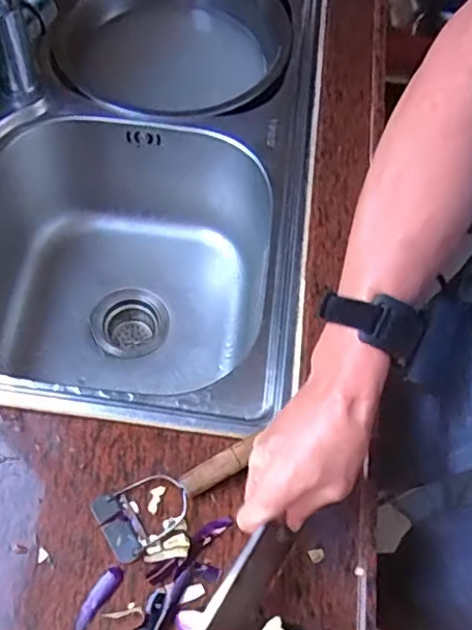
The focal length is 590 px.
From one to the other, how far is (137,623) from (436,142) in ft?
1.36

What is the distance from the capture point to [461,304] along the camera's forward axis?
440 millimetres

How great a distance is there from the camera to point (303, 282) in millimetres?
628

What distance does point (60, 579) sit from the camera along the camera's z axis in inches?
18.09

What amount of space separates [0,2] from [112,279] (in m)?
0.35

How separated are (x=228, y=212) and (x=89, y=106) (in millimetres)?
225

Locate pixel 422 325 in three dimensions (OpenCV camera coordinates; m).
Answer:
(0.132, 0.012, 0.434)

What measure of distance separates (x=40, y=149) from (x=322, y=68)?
1.201 feet

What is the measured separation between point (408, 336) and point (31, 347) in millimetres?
529

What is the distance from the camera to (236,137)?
0.75 m

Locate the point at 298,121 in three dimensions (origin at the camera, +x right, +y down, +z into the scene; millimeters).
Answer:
(73, -231, 765)

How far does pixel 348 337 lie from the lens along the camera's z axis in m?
0.41

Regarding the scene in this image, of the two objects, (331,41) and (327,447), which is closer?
(327,447)

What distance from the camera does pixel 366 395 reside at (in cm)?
41.6

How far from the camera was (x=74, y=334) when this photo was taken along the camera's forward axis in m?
0.81

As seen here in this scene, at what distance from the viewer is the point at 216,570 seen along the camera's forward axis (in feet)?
1.56

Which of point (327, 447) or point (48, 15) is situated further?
point (48, 15)

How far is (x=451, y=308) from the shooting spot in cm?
44.0

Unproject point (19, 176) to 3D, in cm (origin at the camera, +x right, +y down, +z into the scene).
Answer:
(-28.6, -17.4, 77.0)

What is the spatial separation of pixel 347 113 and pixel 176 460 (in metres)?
0.47
